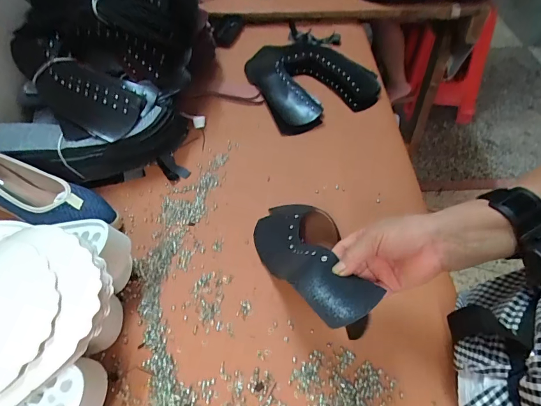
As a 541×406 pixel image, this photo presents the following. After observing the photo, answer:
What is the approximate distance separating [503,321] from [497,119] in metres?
1.61

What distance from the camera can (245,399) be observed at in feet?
1.33

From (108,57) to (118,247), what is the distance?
0.39 m

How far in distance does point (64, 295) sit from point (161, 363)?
0.15 m

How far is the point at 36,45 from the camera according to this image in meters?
0.61

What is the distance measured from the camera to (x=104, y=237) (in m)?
0.45

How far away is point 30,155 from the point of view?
0.57m

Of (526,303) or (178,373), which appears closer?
(526,303)

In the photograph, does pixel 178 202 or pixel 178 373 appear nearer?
pixel 178 373

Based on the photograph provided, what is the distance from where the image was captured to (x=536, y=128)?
1590 mm

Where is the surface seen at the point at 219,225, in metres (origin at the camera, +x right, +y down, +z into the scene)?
(-0.080, 0.034, 0.569)

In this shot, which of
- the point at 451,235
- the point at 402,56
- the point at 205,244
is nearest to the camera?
the point at 451,235

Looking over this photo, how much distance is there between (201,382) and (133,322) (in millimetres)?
125

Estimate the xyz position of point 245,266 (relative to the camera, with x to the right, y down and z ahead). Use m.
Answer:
(-0.034, 0.091, 0.519)

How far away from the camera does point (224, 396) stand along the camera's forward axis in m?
0.41

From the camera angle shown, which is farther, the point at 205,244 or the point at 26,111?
the point at 26,111

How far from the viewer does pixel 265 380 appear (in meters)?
0.42

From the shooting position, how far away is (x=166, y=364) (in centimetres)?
43.3

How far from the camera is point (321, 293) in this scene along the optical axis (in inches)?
13.41

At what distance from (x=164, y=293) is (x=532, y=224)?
0.43 m

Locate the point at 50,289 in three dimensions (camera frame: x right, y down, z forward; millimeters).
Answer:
(-209, 83, 356)

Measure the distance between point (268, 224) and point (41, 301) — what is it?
0.965 ft

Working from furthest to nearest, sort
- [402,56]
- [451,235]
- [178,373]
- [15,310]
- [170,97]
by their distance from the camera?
[402,56]
[170,97]
[178,373]
[15,310]
[451,235]
